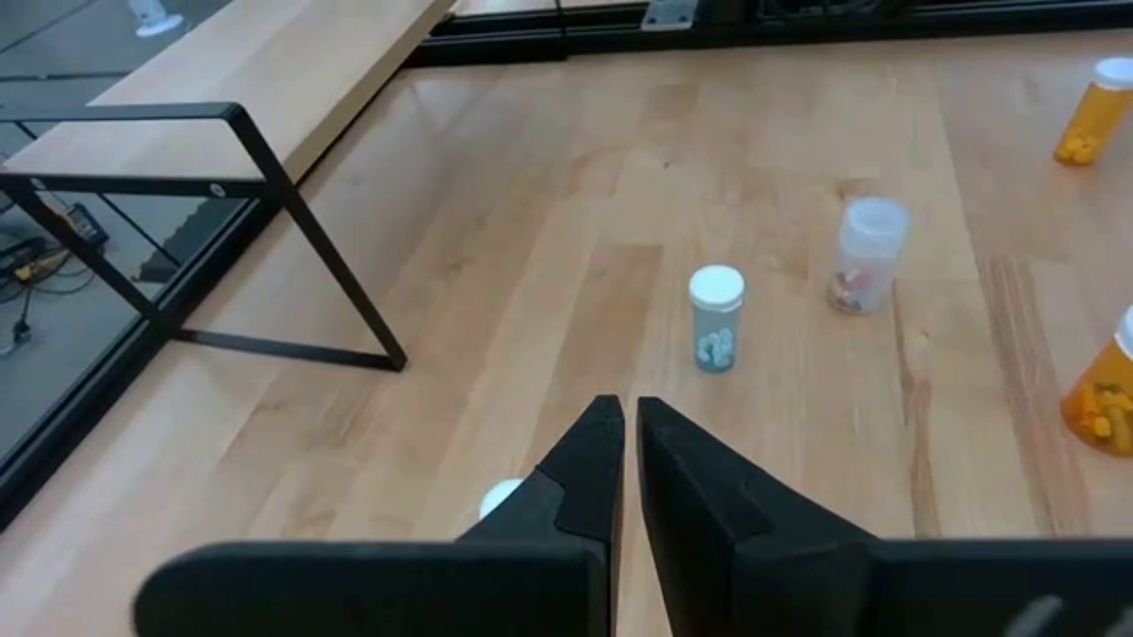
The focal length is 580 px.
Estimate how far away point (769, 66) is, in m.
0.518
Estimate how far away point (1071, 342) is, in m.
0.293
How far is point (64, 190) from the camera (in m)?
0.303
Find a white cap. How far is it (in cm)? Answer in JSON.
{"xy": [717, 280], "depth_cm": 28.3}
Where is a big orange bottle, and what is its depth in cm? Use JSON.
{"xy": [1100, 399], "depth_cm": 24.8}
